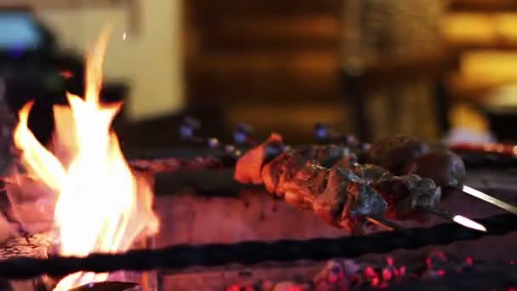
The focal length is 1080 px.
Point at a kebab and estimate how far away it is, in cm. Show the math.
Position in the image: (279, 148)
Endpoints: (184, 138), (483, 227)
Apparent size = √((483 - 184)² + (227 - 138)²) = 312 px
Real size ≈ 36.6 cm
Depth = focal length · real size / apparent size = 1080 · 36.6 / 312 = 126.7 cm
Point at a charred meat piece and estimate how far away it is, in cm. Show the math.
Position in the image: (348, 201)
Endpoints: (318, 196), (386, 208)
Apparent size = √((386 - 318)² + (208 - 196)²) = 69 px
Real size ≈ 6.8 cm
Depth = focal length · real size / apparent size = 1080 · 6.8 / 69 = 106.4 cm
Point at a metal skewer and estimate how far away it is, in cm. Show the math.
Position in the image: (457, 219)
Endpoints: (421, 207), (485, 229)
Apparent size = √((485 - 421)² + (229 - 207)²) = 68 px
Real size ≈ 6.4 cm
Depth = focal length · real size / apparent size = 1080 · 6.4 / 68 = 101.6 cm
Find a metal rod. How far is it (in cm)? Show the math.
Position in the image: (489, 199)
Endpoints: (462, 187), (516, 211)
Apparent size = √((516 - 462)² + (211 - 187)²) = 59 px
Real size ≈ 6.3 cm
Depth = focal length · real size / apparent size = 1080 · 6.3 / 59 = 115.3 cm
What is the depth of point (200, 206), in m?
1.345
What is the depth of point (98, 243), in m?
1.259
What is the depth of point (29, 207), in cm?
128.8
